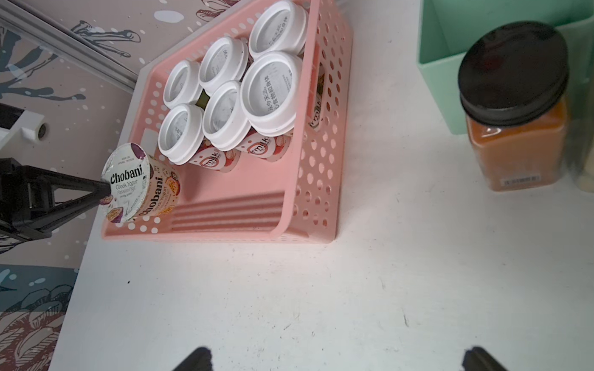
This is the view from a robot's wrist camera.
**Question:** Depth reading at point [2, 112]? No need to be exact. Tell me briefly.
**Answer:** Around 372 mm.

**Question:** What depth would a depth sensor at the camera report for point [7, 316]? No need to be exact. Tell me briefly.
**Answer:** About 632 mm.

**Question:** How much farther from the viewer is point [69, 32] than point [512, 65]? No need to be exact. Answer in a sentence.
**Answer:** Point [69, 32] sits 629 mm further back.

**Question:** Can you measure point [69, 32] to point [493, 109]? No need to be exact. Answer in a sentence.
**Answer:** It's about 917 mm.

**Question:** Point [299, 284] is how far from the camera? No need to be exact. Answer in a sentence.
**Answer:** The camera is 284 mm from point [299, 284].

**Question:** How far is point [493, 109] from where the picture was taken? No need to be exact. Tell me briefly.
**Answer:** Somewhere near 117 mm.

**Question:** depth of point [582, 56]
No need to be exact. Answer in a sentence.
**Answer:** It's about 131 mm away.

